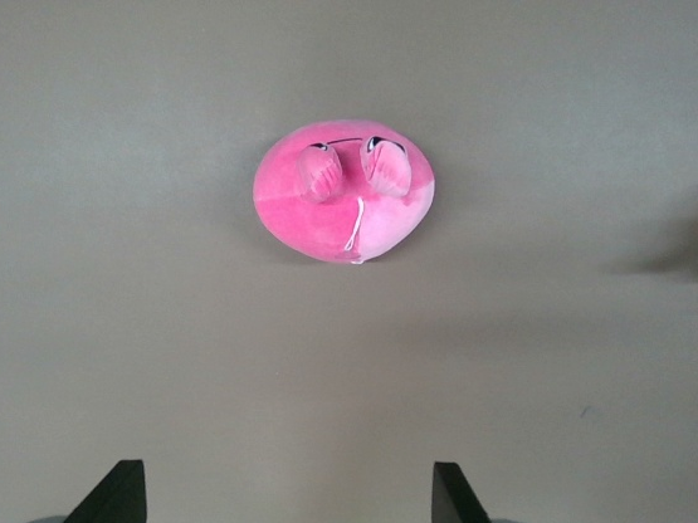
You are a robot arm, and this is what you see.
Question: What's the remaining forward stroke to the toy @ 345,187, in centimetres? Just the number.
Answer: 30.6

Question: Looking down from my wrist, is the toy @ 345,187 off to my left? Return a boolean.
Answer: False

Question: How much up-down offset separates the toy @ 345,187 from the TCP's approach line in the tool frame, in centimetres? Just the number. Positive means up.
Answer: +14.8

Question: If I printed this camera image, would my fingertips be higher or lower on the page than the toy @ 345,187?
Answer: Lower

